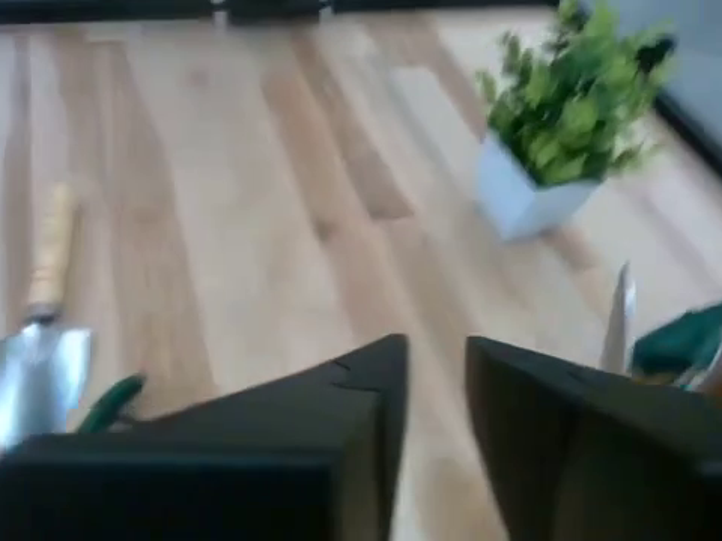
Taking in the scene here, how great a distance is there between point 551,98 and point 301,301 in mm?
197

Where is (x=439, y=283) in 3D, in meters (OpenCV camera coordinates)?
(0.057, 0.009, 0.349)

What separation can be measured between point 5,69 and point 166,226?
0.215m

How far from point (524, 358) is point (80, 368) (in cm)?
27.5

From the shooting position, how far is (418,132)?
0.442m

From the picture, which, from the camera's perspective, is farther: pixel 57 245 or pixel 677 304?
pixel 677 304

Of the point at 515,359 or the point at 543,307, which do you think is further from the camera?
the point at 543,307

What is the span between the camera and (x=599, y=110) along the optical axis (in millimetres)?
269

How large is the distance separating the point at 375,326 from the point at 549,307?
0.132 m

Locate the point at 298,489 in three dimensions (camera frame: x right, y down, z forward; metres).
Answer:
(-0.005, 0.016, 0.036)

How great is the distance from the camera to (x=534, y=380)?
2.74 inches

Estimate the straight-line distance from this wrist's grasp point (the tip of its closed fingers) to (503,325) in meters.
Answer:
0.243

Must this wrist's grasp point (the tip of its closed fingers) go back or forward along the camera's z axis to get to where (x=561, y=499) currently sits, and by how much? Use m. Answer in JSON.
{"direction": "back", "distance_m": 0.051}

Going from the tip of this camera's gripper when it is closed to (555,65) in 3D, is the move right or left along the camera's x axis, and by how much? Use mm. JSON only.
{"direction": "right", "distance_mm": 94}

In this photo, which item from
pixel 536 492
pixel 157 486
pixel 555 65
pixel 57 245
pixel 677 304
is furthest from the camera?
pixel 677 304

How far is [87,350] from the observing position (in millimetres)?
289

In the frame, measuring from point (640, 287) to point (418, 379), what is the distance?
20.4 centimetres

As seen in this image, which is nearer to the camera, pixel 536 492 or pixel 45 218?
pixel 536 492

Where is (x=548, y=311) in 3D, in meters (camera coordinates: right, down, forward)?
(0.137, 0.030, 0.347)

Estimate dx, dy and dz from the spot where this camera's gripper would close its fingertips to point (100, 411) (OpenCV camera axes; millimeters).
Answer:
(-151, 53, 150)

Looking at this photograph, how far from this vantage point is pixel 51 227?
0.333 meters

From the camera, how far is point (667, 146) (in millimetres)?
485

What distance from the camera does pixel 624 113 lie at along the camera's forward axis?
280 mm

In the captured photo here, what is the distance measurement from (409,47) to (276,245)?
0.300 metres

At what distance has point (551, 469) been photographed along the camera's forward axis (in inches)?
2.40

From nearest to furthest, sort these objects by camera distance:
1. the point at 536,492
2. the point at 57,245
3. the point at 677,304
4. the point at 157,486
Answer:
the point at 157,486, the point at 536,492, the point at 57,245, the point at 677,304

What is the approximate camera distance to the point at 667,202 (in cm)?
43.5
